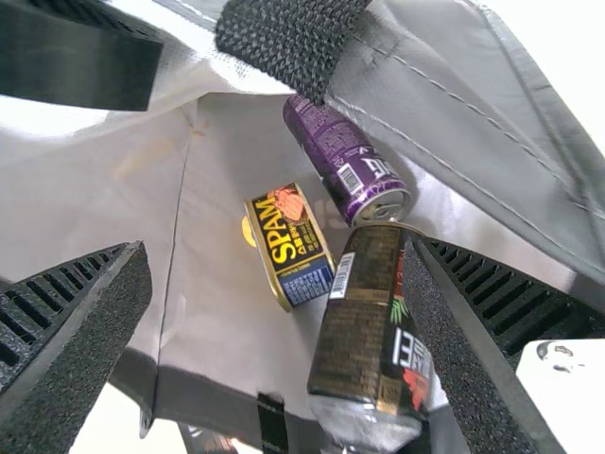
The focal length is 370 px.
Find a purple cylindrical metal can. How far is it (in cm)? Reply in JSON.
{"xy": [346, 156], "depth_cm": 30.1}
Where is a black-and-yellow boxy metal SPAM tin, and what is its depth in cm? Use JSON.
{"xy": [287, 245], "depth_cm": 28.1}
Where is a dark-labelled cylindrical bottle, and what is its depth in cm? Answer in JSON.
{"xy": [363, 330], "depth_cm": 22.2}
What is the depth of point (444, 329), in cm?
8.4
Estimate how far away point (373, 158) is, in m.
0.297
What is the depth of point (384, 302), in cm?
22.6
